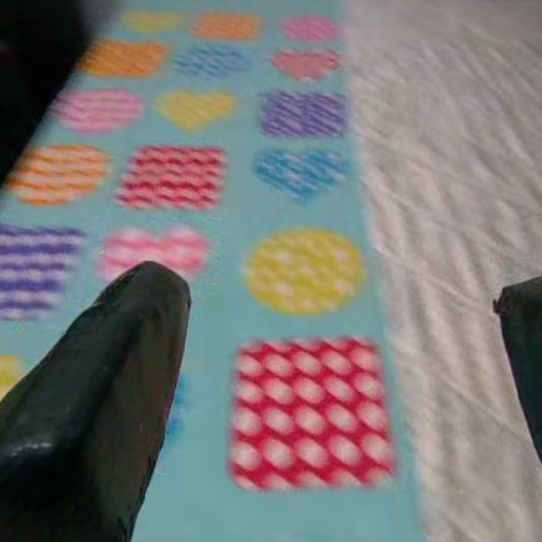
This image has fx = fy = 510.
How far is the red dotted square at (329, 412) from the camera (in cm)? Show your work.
Actual size ≈ 13.6 cm
Edges: (232, 418), (387, 410)
Size in pixels = √((387 - 232)² + (418 - 410)²) = 155 px
Distance = focal length × actual size / size in pixels = 510 × 13.6 / 155 = 44.7 cm
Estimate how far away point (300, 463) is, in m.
0.41
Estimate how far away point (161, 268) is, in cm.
9.6
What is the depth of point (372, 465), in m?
0.41
